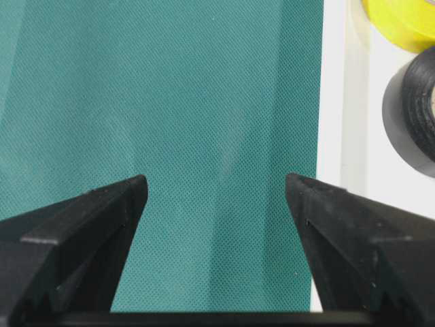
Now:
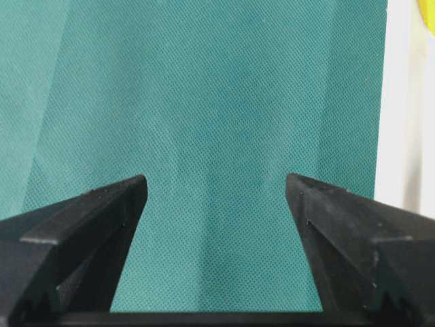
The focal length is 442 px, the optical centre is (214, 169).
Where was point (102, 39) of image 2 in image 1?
[57, 42]
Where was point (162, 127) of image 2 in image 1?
[118, 124]
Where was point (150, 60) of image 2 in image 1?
[104, 60]
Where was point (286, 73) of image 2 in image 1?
[236, 68]
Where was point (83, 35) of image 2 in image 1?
[38, 39]
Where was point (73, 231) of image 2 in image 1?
on the gripper
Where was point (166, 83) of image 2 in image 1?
[121, 82]
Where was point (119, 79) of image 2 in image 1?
[75, 80]
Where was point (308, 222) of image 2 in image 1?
on the gripper
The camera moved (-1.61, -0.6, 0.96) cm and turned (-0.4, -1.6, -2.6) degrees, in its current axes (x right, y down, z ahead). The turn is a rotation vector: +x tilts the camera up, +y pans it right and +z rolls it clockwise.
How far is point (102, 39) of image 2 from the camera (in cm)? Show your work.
Match in image 1: (57, 42)
Lens distortion: small
With the camera's turn undone = (57, 42) rotated by (0.4, 1.6, 2.6) degrees = (76, 33)
Disparity in x = 76 - 102 = -26 px
Pixels from centre = 76 - 214 = -138 px
Depth = (focal length · move right - pixels from centre · move ahead) / disparity = (442 · (-1.61) - (-138) · 0.96) / (-26) = (-711.62 - (-132.48)) / (-26) = -579.14 / (-26) = 22.3 cm
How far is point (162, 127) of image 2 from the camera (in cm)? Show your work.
Match in image 1: (118, 124)
Lens distortion: small
With the camera's turn undone = (118, 124) rotated by (0.4, 1.6, 2.6) degrees = (133, 117)
Disparity in x = 133 - 162 = -29 px
Pixels from centre = 133 - 214 = -81 px
Depth = (focal length · move right - pixels from centre · move ahead) / disparity = (442 · (-1.61) - (-81) · 0.96) / (-29) = (-711.62 - (-77.76)) / (-29) = -633.86 / (-29) = 21.9 cm
